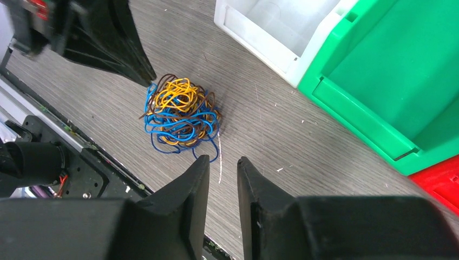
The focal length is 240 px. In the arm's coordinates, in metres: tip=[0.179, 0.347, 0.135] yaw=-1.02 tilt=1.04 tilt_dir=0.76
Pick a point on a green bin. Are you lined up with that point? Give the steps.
Green bin: at (380, 79)
Where the gripper would land if lowered straight down: (260, 161)
Offset right in the image ~ 0.122 m
Offset up in the image ~ 0.079 m
Image right, in the arm's axes = (cos(yaw), sin(yaw)) = (cos(-1.02), sin(-1.02)) = (0.523, -0.852)
Image up, in the arm's axes = (-sin(yaw), cos(yaw)) = (0.852, 0.523)
Move = offset right * image right + offset up * image up = 0.122 * (0.523, -0.852) + 0.079 * (0.852, 0.523) = (0.131, -0.063) m
Target = tip + move = (0.179, 0.347) + (0.131, -0.063) = (0.310, 0.284) m
Distance to move = sqrt(0.131**2 + (-0.063)**2) = 0.145 m
Lined up (within 0.02 m)? 0.145 >= 0.02, so no
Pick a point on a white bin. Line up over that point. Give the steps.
White bin: at (282, 28)
Where the gripper would land if lowered straight down: (260, 161)
Offset right in the image ~ 0.031 m
Offset up in the image ~ 0.149 m
Image right, in the arm's axes = (cos(yaw), sin(yaw)) = (cos(-1.02), sin(-1.02)) = (0.523, -0.852)
Image up, in the arm's axes = (-sin(yaw), cos(yaw)) = (0.852, 0.523)
Move = offset right * image right + offset up * image up = 0.031 * (0.523, -0.852) + 0.149 * (0.852, 0.523) = (0.143, 0.052) m
Target = tip + move = (0.179, 0.347) + (0.143, 0.052) = (0.322, 0.399) m
Distance to move = sqrt(0.143**2 + 0.052**2) = 0.152 m
Already lined up (within 0.02 m)? 0.152 >= 0.02, so no
